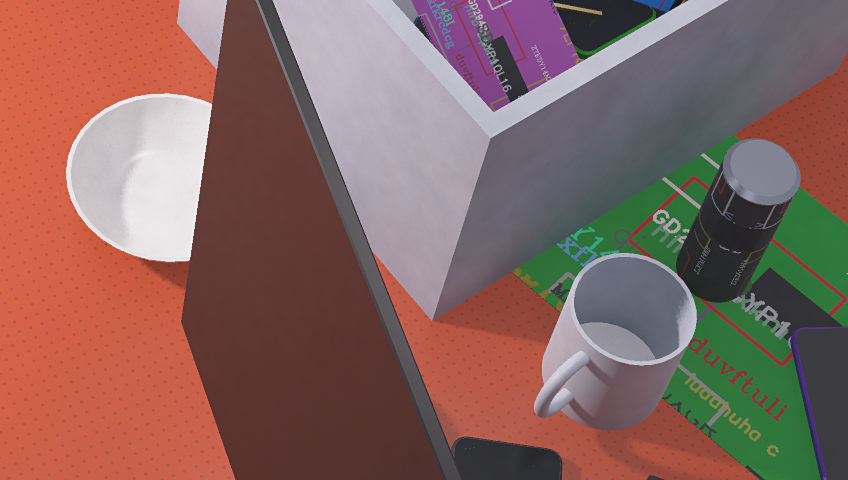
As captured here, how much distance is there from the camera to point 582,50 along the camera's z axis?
1688 mm

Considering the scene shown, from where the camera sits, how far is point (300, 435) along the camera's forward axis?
1208mm

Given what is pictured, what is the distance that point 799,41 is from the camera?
1663 mm

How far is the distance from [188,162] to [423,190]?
20.1 centimetres

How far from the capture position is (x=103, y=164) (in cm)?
161.1

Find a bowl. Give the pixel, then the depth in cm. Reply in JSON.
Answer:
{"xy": [142, 174], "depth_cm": 162.0}

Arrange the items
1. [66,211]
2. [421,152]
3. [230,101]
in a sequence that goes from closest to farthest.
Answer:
[230,101] → [421,152] → [66,211]

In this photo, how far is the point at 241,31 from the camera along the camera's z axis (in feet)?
3.771

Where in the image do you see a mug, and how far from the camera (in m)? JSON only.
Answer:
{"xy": [624, 325], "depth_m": 1.612}

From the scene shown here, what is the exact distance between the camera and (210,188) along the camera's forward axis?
128.1cm

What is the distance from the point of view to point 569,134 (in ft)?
4.922

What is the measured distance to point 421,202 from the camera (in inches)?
60.16

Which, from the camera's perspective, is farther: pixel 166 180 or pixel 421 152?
pixel 166 180

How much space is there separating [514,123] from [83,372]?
33.9 cm

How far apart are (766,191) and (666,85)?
0.317ft

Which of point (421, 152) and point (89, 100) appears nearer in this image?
point (421, 152)

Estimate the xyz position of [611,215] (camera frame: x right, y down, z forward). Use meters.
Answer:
(0.134, -0.017, 1.669)

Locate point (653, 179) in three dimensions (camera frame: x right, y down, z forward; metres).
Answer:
(0.165, -0.044, 1.682)

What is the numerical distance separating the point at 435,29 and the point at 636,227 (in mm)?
204
